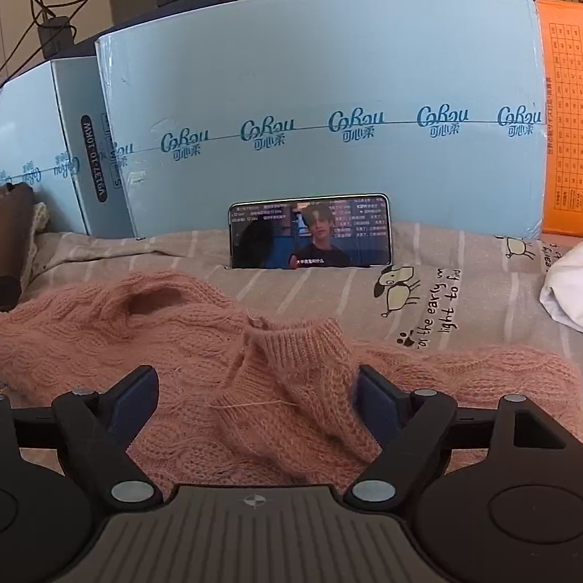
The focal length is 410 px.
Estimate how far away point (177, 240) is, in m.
0.43
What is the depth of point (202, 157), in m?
0.41
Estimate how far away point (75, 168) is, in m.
0.46
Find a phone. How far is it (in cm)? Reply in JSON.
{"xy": [324, 232], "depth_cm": 39.2}
